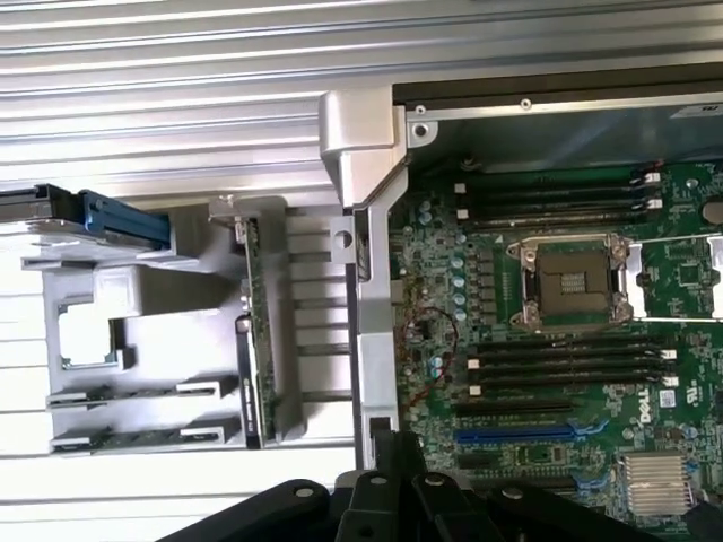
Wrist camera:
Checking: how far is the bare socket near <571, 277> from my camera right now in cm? about 35.4 centimetres
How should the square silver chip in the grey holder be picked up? Gently, by its edges
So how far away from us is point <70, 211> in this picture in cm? about 24.6 centimetres
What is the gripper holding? Nothing that can be seen
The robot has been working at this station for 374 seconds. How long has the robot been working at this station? It has been working for 374 seconds.
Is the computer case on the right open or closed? Open
